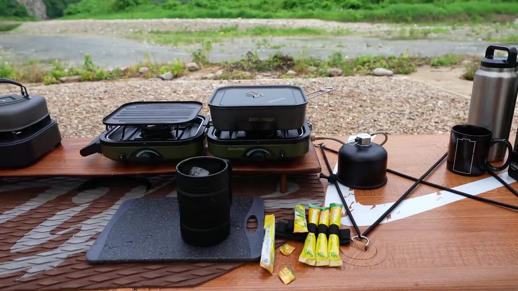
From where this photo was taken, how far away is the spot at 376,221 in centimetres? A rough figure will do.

The spot at 376,221 sits about 89 centimetres away.

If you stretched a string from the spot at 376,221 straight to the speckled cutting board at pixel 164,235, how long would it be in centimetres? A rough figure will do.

My estimate is 36 centimetres.

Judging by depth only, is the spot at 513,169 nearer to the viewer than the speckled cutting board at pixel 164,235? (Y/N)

N

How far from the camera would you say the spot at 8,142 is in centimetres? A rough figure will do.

The depth is 98 centimetres.

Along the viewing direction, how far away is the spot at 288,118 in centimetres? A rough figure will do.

It's roughly 93 centimetres from the lens.

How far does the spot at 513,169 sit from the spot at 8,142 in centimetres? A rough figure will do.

Looks like 97 centimetres.

